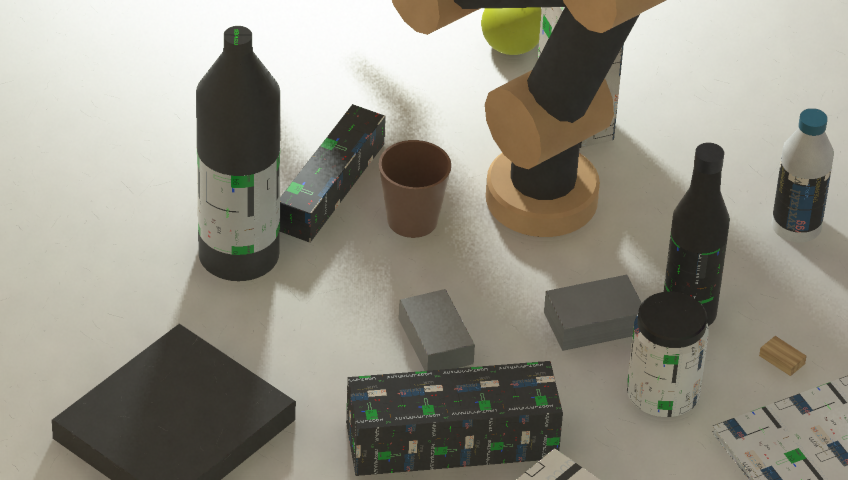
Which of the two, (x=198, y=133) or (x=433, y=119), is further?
(x=433, y=119)

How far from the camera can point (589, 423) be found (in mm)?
3422

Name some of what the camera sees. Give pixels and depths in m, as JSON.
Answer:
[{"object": "bottle", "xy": [700, 233], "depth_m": 3.427}, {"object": "box", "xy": [331, 172], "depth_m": 3.618}]

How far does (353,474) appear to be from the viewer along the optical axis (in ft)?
11.020

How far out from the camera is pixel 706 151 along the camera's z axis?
11.112 feet

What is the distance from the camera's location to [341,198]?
3.646 meters

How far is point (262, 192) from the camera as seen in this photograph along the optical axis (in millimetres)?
3475

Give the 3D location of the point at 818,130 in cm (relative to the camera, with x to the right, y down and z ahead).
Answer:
(42.3, -11.7, 353.2)

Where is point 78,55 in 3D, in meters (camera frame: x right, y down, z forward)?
(-0.400, -0.213, 3.811)

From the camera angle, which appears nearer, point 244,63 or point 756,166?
point 244,63

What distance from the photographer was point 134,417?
336.4 centimetres

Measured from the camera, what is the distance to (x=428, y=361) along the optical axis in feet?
11.311

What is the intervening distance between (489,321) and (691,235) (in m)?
0.246

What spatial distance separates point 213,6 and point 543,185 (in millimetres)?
521

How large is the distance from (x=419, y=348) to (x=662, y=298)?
267mm

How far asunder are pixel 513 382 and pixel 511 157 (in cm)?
31.5

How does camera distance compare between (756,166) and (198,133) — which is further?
(756,166)

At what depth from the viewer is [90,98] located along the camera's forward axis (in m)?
3.758
